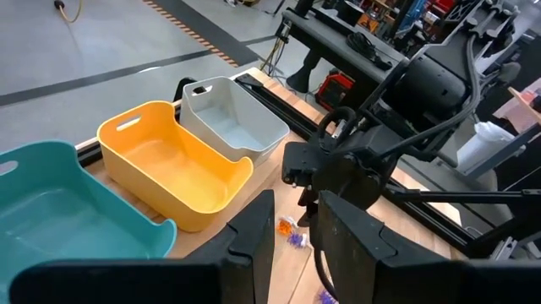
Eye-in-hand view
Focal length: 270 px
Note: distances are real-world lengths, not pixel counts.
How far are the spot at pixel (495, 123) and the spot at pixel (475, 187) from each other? 104.6cm
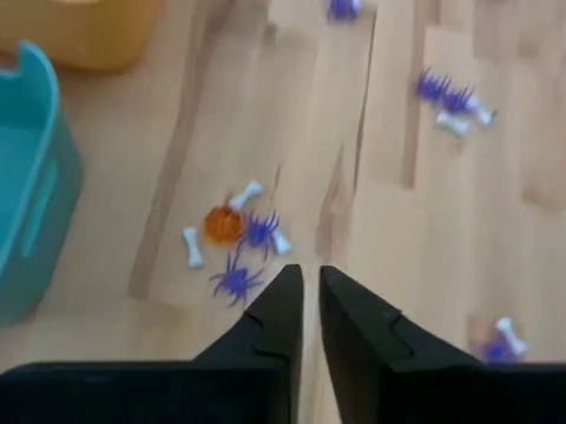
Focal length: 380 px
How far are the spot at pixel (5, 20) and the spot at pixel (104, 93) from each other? 6.4cm
